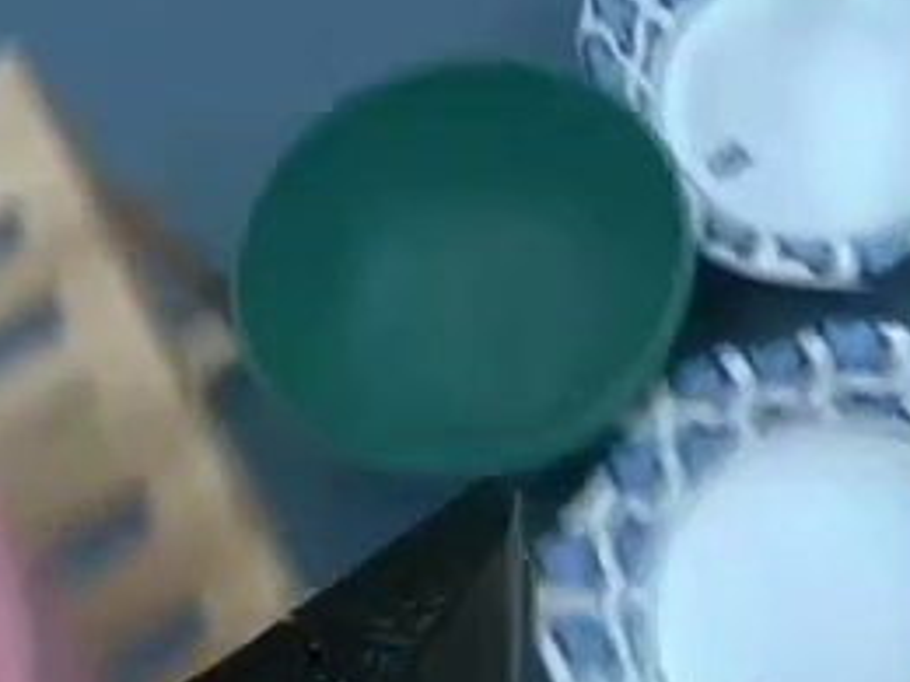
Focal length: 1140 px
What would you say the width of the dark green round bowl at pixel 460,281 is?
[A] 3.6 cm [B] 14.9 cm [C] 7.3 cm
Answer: [B]
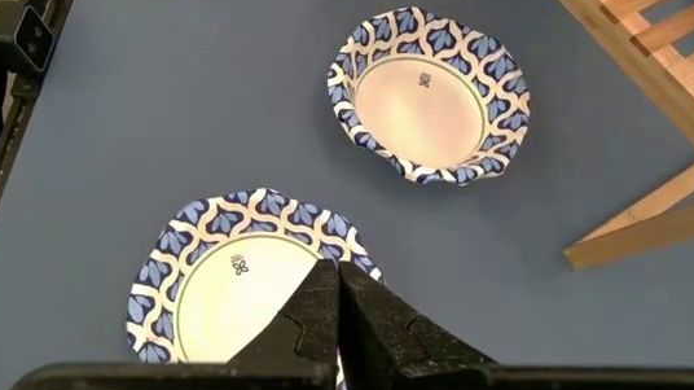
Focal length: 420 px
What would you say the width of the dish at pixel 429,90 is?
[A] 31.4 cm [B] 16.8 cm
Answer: [B]
